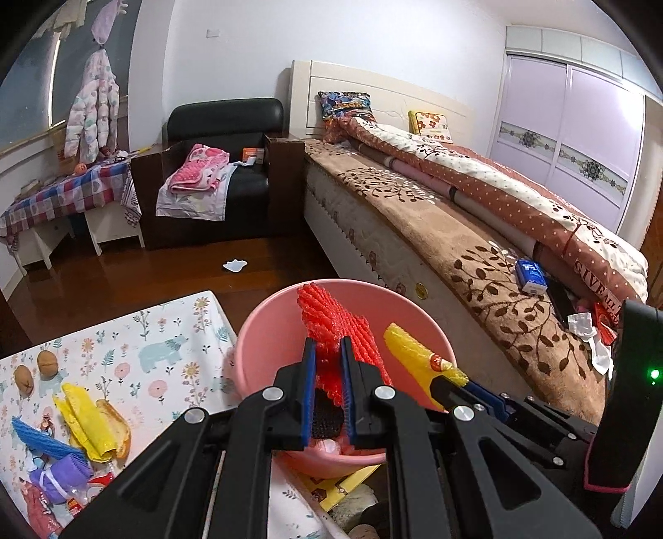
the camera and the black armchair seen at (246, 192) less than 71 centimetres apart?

no

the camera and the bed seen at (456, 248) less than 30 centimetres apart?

no

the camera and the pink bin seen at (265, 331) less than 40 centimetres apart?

yes

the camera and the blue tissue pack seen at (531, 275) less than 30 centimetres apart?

no

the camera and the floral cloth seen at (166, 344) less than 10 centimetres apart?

no

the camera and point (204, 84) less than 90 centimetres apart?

no

